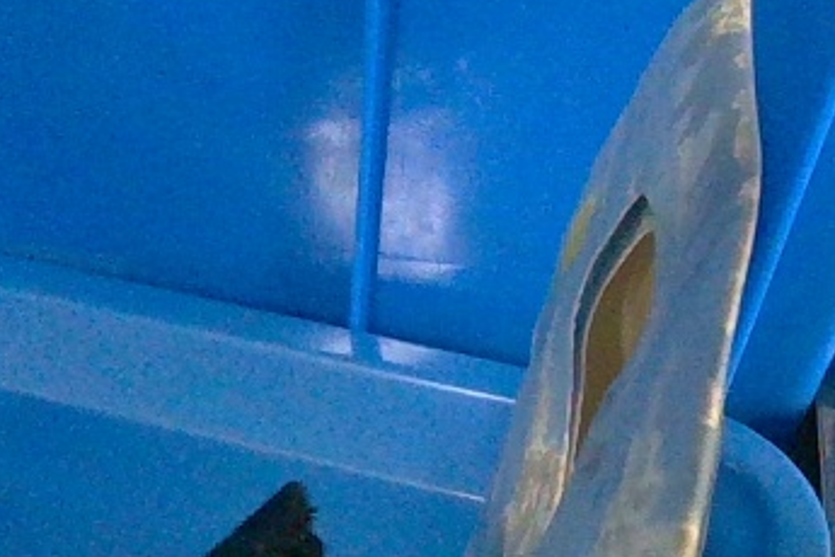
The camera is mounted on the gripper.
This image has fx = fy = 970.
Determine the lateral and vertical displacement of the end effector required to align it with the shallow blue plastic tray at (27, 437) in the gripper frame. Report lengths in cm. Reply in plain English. In the gripper frame, pointing the fingers straight at the shallow blue plastic tray at (27, 437) calls for a shift of 14.4 cm left and 8.9 cm down.
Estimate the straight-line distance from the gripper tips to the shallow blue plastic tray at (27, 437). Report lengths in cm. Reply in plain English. The shallow blue plastic tray at (27, 437) is located 20.8 cm from the end effector's fingertips.
